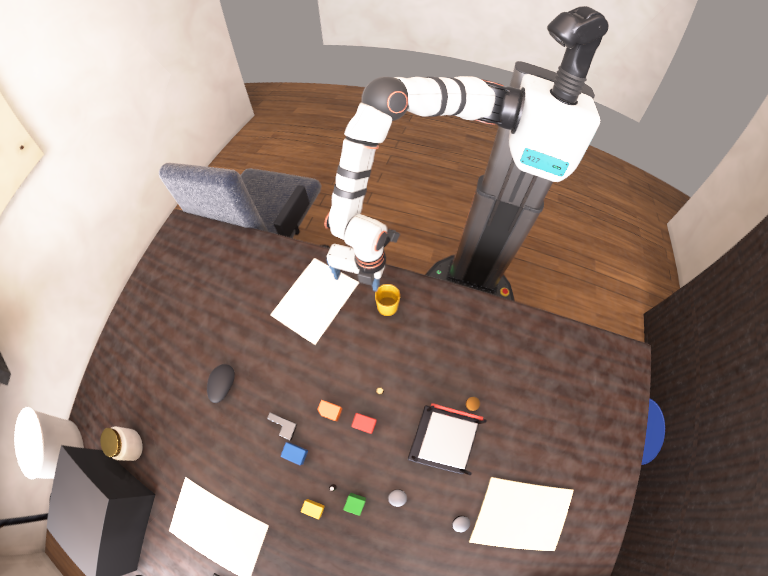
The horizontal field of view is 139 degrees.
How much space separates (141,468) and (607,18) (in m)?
5.204

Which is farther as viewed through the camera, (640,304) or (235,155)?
(235,155)

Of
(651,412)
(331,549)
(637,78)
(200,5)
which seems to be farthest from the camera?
(637,78)

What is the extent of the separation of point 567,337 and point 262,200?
56.16 inches

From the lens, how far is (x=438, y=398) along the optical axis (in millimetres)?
832

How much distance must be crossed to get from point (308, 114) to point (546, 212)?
232.9 cm

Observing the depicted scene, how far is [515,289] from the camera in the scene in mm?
1822

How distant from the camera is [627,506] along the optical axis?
62.4 cm

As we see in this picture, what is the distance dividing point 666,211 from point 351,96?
343.3 centimetres

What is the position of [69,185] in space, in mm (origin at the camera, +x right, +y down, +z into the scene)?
(-1944, -634, 1177)

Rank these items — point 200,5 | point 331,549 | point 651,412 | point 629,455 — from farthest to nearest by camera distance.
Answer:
point 200,5 → point 651,412 → point 629,455 → point 331,549

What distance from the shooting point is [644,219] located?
211.5 centimetres

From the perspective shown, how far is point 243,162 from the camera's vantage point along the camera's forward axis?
2399 mm

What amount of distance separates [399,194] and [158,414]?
194.3 centimetres

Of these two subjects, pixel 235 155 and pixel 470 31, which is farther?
pixel 470 31

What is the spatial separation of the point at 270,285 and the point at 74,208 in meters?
1.690

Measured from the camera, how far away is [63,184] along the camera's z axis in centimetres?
113.0

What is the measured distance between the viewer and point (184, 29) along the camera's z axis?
1466 mm

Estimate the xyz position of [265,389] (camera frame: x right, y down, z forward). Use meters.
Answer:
(-0.346, 0.296, 0.844)

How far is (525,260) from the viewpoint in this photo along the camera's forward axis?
1915 millimetres

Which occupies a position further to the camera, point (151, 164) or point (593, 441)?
point (151, 164)

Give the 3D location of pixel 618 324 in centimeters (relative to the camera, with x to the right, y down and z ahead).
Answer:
(156.7, 24.4, 169.4)

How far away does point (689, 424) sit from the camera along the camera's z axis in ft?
3.185
